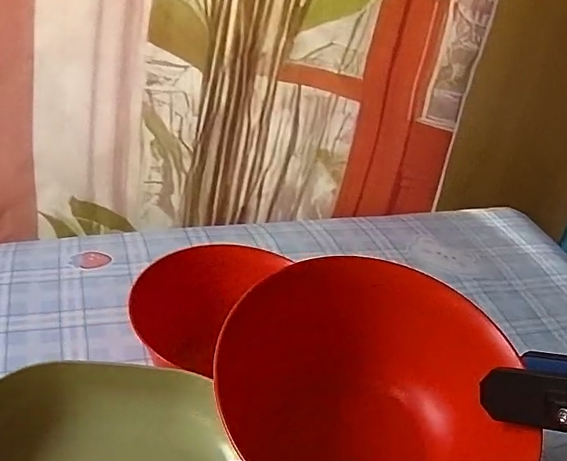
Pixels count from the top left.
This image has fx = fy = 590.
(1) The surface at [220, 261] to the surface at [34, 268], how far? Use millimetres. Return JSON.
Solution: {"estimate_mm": 137}
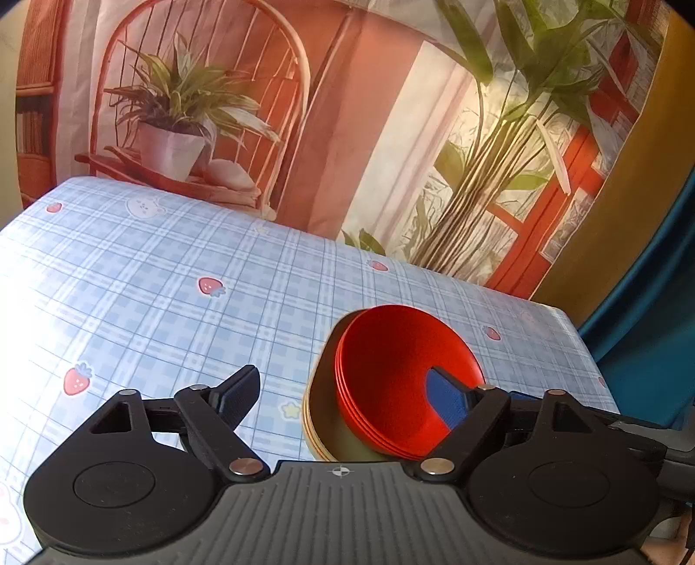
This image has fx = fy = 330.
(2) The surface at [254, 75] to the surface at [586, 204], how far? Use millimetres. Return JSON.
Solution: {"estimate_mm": 551}
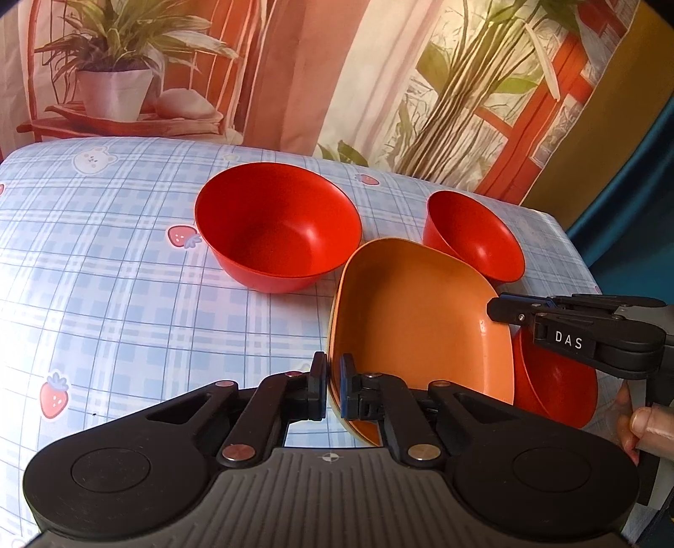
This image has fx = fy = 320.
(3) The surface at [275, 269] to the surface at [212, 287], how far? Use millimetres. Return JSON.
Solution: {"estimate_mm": 48}
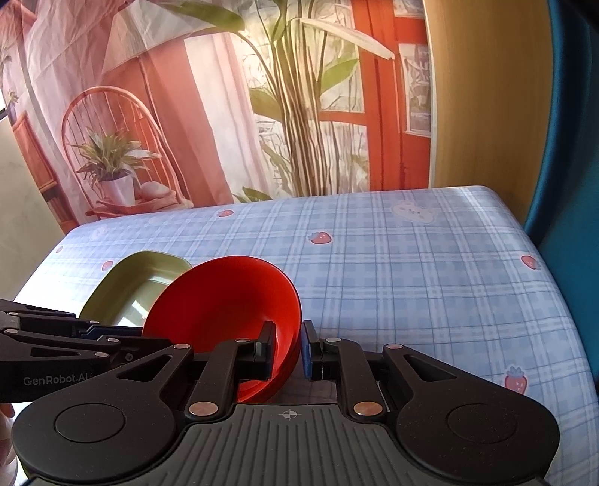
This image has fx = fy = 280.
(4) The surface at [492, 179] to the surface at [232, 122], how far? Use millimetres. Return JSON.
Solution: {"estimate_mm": 525}
